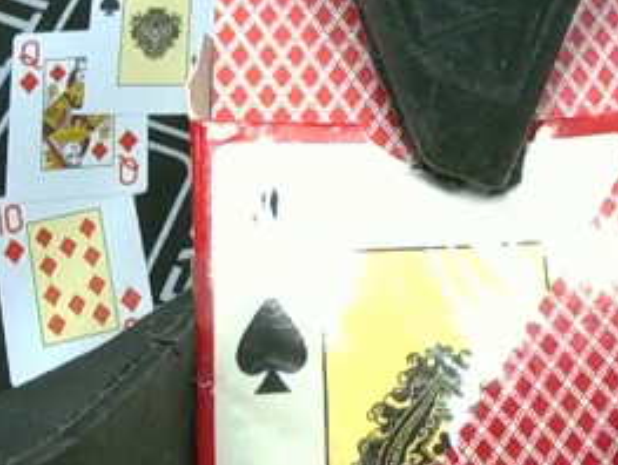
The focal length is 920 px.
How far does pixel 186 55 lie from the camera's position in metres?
0.465

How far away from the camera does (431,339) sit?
0.116 meters

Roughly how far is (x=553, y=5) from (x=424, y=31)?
0.017 metres

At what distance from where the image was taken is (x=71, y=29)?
1.547 ft

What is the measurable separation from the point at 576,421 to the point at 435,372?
3.0 cm

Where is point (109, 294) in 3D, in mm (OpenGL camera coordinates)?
(-87, -27, -430)

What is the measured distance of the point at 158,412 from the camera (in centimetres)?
10.3

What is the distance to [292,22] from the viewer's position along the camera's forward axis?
0.132 metres

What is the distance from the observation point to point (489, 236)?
0.393ft

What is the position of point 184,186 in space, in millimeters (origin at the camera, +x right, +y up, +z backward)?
(-56, 22, -444)

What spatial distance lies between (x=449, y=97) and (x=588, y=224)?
0.083ft

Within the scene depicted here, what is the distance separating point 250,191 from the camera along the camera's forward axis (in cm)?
12.3

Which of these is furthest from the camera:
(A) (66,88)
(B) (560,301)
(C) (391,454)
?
(A) (66,88)

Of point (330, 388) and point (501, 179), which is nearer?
point (330, 388)

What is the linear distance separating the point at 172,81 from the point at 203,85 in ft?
1.109

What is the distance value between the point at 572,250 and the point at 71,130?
0.369 m

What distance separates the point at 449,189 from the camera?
12.2 cm

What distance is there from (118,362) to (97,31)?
0.388 meters

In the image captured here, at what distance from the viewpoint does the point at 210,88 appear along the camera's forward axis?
131 mm

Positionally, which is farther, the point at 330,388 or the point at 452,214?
the point at 452,214

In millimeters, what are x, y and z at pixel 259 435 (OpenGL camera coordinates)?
(-4, -19, -88)

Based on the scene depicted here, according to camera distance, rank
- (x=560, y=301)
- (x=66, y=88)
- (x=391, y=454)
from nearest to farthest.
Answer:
1. (x=391, y=454)
2. (x=560, y=301)
3. (x=66, y=88)

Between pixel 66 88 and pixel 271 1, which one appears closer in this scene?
pixel 271 1
